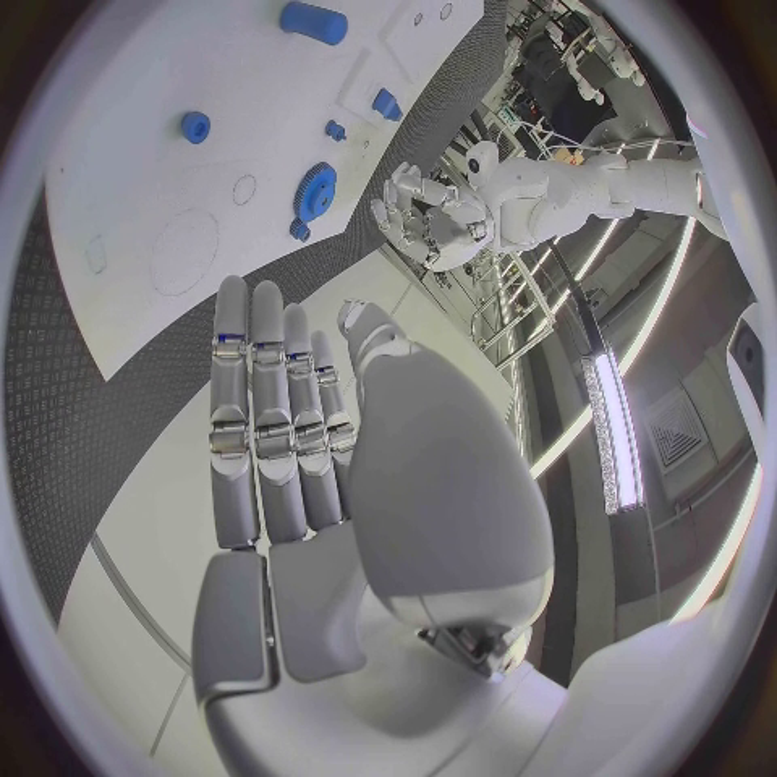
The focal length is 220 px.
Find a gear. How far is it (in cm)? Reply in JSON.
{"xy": [318, 188], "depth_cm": 19.3}
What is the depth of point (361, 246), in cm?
53.9
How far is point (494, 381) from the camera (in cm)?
120.5
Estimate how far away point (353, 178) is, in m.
0.261
